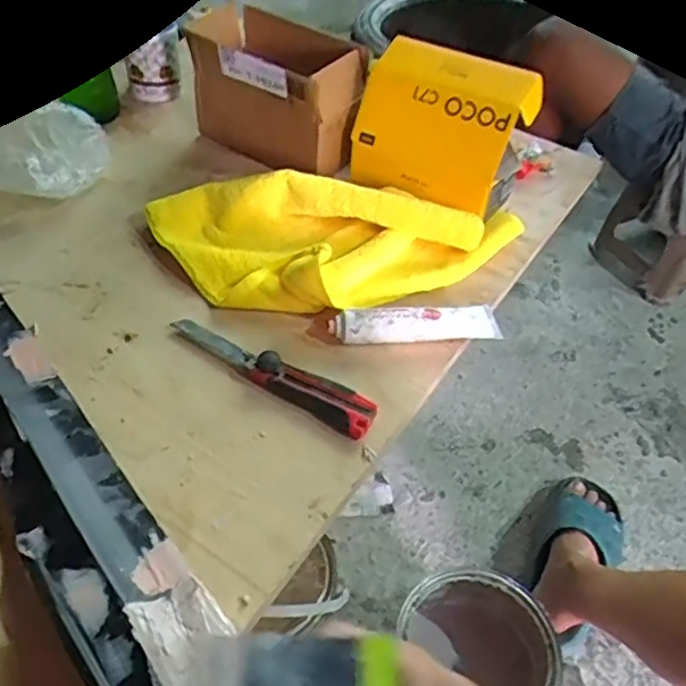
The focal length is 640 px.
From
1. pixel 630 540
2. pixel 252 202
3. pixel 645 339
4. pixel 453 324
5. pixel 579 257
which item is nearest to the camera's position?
pixel 453 324

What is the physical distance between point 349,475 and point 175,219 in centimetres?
37.6

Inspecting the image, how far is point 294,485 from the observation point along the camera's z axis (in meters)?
0.539

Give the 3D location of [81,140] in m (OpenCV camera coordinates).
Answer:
(-0.324, -0.251, 0.794)

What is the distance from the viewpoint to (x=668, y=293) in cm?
133.0

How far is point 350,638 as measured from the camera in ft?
0.907

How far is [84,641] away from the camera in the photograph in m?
0.418

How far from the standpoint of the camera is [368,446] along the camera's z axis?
572mm

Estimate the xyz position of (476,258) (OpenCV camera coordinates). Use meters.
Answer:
(0.152, -0.097, 0.733)

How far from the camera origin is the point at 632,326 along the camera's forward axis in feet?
4.158

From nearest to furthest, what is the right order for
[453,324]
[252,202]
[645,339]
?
[453,324]
[252,202]
[645,339]

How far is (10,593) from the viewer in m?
0.453

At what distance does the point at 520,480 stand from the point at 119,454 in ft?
2.217

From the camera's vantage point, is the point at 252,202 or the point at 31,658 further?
the point at 252,202

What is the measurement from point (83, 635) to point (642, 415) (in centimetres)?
96.5

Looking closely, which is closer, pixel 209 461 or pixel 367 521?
pixel 209 461

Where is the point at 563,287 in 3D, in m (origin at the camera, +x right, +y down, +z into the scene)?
(0.458, -0.114, 1.331)

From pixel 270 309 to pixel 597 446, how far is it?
65.9cm

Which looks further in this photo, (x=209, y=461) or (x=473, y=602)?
(x=473, y=602)

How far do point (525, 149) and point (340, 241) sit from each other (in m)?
0.325

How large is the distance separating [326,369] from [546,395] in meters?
0.632

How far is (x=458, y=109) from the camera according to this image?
74.1 centimetres

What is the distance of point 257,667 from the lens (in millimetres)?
248
